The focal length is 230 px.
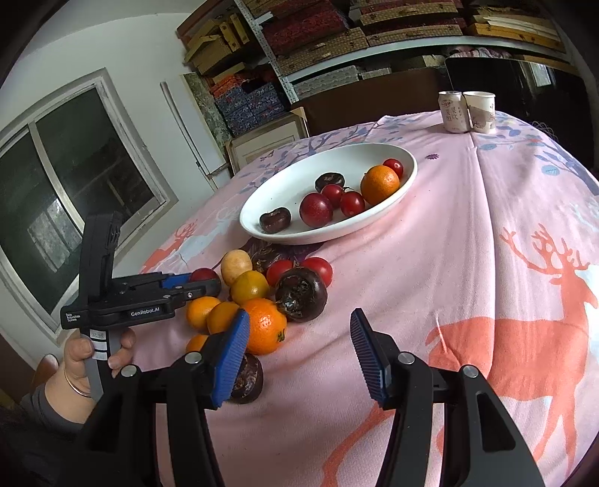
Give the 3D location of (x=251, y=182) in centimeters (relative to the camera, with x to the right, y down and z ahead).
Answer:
(-12.9, -19.0, 57.0)

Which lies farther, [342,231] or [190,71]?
[190,71]

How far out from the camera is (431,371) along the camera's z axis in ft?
0.210

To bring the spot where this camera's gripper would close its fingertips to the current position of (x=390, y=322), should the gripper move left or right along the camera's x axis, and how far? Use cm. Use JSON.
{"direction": "right", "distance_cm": 6.2}

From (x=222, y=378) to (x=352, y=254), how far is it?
0.175 m

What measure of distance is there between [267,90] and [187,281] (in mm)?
1500

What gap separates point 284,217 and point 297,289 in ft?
0.462

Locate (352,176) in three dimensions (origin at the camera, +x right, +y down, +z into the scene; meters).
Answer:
(0.080, -0.124, 0.341)

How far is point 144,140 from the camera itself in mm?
1058

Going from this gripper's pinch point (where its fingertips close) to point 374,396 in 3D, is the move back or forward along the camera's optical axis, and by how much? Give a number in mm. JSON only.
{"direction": "back", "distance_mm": 58}

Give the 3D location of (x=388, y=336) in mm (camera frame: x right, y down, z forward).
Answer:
(37, 35, 90)

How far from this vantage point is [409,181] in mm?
216

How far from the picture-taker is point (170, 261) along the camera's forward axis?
0.403 meters

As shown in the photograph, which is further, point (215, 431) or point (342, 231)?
point (342, 231)

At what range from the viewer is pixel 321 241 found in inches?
9.17

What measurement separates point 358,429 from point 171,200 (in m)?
1.579

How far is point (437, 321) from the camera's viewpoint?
0.434 feet

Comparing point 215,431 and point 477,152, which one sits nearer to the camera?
point 215,431

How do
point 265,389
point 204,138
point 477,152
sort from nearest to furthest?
1. point 265,389
2. point 477,152
3. point 204,138

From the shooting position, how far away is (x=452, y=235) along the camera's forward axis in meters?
0.182

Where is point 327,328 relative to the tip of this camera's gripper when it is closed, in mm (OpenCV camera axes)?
(19, 19, 42)

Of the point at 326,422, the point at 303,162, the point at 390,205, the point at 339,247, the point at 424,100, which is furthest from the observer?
the point at 424,100

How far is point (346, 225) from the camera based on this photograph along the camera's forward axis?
207 mm

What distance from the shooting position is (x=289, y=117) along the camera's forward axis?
47.43 inches

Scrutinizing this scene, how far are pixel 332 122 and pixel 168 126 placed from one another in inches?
42.08

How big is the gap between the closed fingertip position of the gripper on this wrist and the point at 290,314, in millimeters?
38

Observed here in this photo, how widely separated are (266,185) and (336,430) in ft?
1.211
